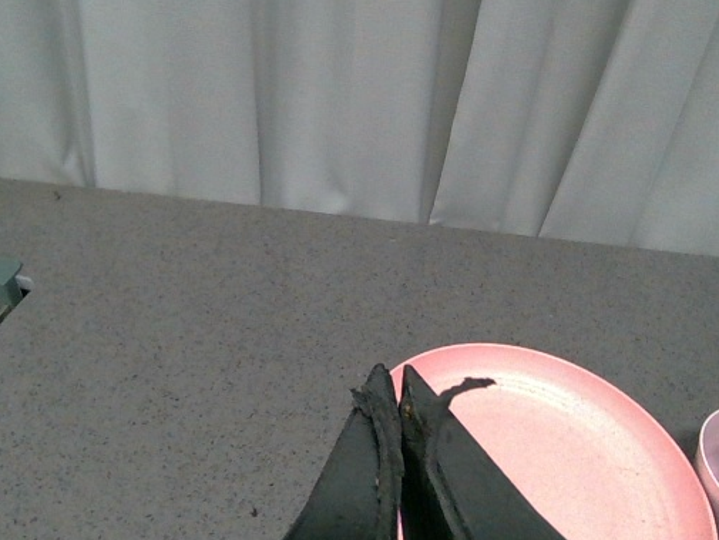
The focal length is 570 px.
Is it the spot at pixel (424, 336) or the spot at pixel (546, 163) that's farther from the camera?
the spot at pixel (546, 163)
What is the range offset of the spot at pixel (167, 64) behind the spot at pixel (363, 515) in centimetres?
53.9 centimetres
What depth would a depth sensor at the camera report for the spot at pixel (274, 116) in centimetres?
63.9 centimetres
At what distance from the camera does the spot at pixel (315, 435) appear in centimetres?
41.1 centimetres
